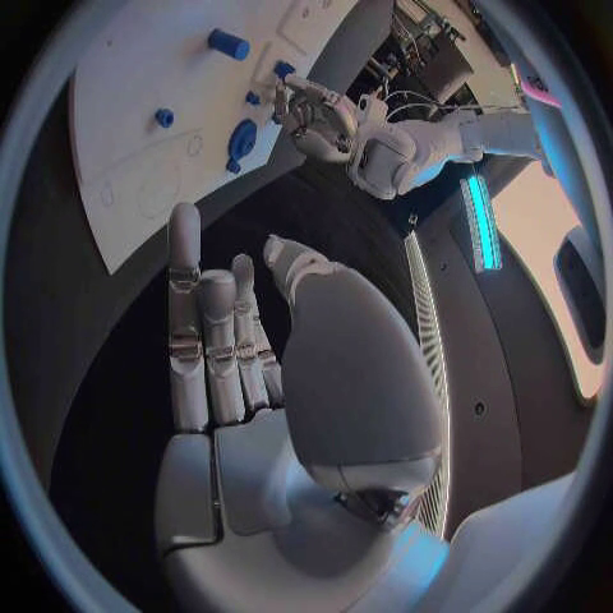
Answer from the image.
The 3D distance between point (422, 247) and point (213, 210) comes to 2811 mm.
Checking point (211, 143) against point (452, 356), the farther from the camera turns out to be point (452, 356).
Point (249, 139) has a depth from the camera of 231 mm.
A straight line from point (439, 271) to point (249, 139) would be 2380 mm long.
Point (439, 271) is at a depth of 1746 mm.
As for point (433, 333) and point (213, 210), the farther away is point (433, 333).
